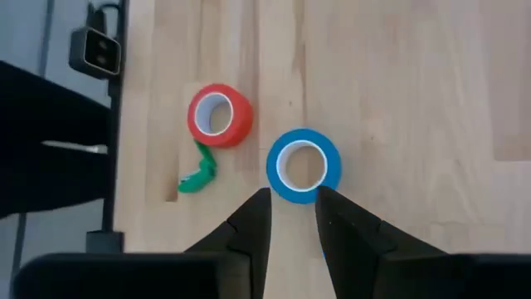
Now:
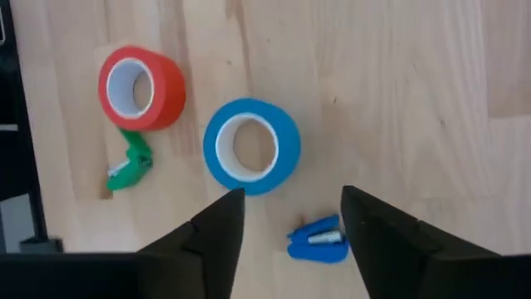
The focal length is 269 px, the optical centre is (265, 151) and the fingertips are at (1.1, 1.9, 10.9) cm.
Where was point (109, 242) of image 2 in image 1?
[166, 239]
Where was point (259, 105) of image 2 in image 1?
[314, 135]
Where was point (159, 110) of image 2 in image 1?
[233, 132]
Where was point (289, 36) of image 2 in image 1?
[340, 87]
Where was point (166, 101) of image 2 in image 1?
[240, 126]
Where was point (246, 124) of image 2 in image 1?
[302, 148]
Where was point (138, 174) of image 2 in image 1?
[205, 181]
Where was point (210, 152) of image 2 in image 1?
[271, 167]
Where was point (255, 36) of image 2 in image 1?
[312, 85]
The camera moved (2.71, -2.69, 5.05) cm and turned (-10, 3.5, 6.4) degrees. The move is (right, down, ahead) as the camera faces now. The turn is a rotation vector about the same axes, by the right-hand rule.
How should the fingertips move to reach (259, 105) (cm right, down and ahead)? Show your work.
Same point in image 1: (314, 135)
Lens distortion: small
Corrected for the turn = (314, 135) rotated by (10, -3.5, -6.4) degrees = (294, 83)
Shift in x = 294 - 259 = 35 px
Pixels from centre = 294 - 265 = 29 px
Depth = (focal length * move right - pixels from centre * move ahead) / shift = (269 * 2.71 - 29 * 5.05) / 35 = (728.99 - 146.45) / 35 = 582.54 / 35 = 16.6 cm
Right of the camera = (x - centre x) * depth / focal length = (259 - 265) * 16.6 / 269 = -0.4 cm
Down from the camera = (y - centre y) * depth / focal length = (105 - 151) * 16.6 / 269 = -2.8 cm
From the fingertips = (right, down, depth) - fingertips = (-0.4, -2.8, 16.6) - (1.1, 1.9, 10.9) = (-1.5, -4.7, 5.7) cm
Between the fingers? no
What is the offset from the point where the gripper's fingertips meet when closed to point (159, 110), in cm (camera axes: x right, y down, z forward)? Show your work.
Same point in image 1: (233, 132)
Lens distortion: small
Corrected for the turn = (233, 132) rotated by (10, -3.5, -6.4) degrees = (210, 88)
Shift in x = 210 - 159 = 51 px
Pixels from centre = 210 - 265 = -55 px
Depth = (focal length * move right - pixels from centre * move ahead) / shift = (269 * 2.71 - (-55) * 5.05) / 51 = (728.99 - (-277.75)) / 51 = 1006.74 / 51 = 19.7 cm
Right of the camera = (x - centre x) * depth / focal length = (159 - 265) * 19.7 / 269 = -7.8 cm
Down from the camera = (y - centre y) * depth / focal length = (110 - 151) * 19.7 / 269 = -3.0 cm
From the fingertips = (right, down, depth) - fingertips = (-7.8, -3.0, 19.7) - (1.1, 1.9, 10.9) = (-8.9, -4.9, 8.8) cm
Between the fingers? no
